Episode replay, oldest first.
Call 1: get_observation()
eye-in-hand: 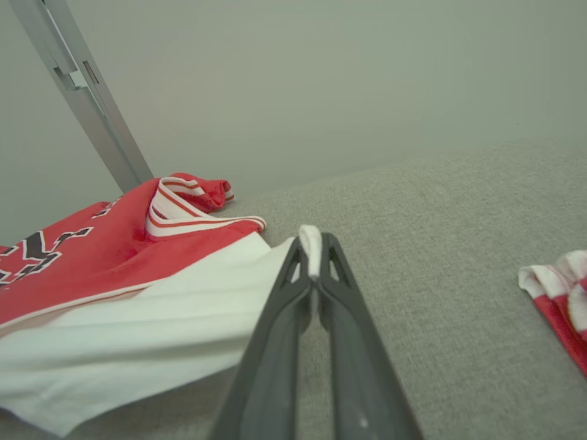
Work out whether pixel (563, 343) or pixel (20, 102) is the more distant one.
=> Pixel (20, 102).
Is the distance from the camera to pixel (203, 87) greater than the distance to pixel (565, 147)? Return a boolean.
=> True
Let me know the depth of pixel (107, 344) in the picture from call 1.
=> 0.115 metres.
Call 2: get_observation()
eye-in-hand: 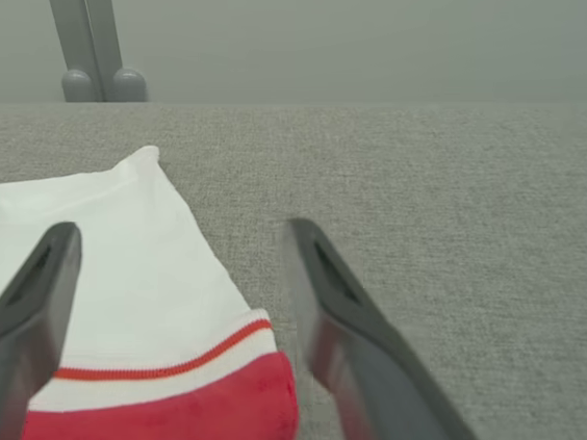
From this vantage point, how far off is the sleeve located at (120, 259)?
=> 0.190 metres.
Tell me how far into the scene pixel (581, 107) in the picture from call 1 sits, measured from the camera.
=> 0.565 metres.
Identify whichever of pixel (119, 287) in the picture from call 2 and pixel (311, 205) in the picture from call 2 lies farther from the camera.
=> Pixel (311, 205) in the picture from call 2.
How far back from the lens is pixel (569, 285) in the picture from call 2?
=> 0.205 metres.
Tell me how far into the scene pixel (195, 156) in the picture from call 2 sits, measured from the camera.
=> 0.251 metres.
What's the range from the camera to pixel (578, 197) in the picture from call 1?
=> 0.208 metres.
